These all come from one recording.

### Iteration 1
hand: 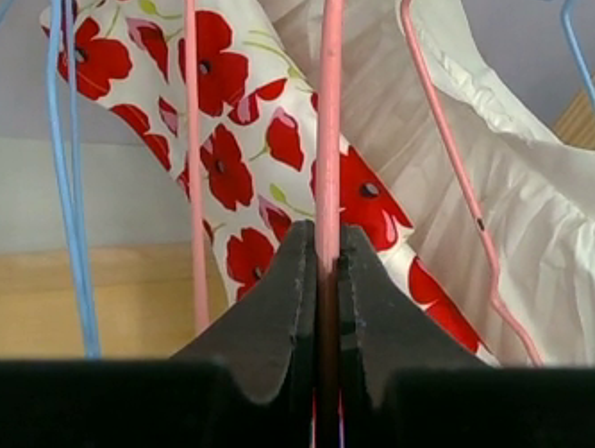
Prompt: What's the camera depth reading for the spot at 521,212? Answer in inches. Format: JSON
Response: {"answer_in": 13.6}

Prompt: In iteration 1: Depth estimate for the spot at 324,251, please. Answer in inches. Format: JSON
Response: {"answer_in": 4.9}

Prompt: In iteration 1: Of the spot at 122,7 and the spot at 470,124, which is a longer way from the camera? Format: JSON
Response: {"answer": "spot at 122,7"}


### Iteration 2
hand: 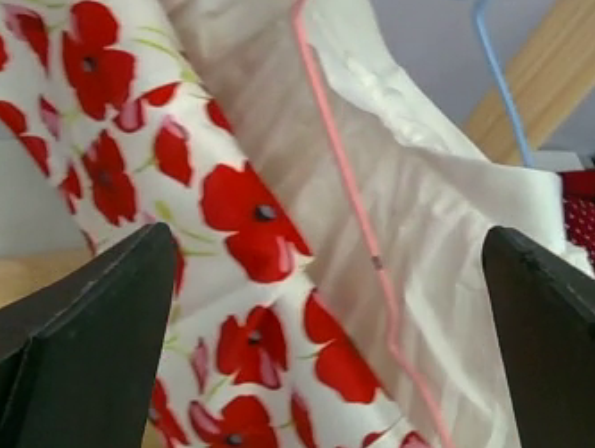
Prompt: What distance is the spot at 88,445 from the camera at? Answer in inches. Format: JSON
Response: {"answer_in": 4.0}

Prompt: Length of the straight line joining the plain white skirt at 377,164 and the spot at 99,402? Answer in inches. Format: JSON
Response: {"answer_in": 9.3}

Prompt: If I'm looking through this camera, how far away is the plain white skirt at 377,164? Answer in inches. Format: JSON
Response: {"answer_in": 12.9}

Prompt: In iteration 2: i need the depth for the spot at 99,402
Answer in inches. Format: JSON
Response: {"answer_in": 4.2}

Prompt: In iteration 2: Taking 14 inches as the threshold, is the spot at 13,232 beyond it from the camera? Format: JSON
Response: {"answer": true}

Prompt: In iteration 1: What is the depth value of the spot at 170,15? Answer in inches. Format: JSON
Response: {"answer_in": 16.7}

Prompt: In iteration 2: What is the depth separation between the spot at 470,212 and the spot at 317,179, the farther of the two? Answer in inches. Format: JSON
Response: {"answer_in": 1.9}

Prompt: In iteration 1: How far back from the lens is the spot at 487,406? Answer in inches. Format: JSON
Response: {"answer_in": 1.3}

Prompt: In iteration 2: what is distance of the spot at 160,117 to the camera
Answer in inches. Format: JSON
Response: {"answer_in": 13.7}

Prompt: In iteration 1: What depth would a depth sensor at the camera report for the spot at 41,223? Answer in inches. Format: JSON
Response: {"answer_in": 28.6}

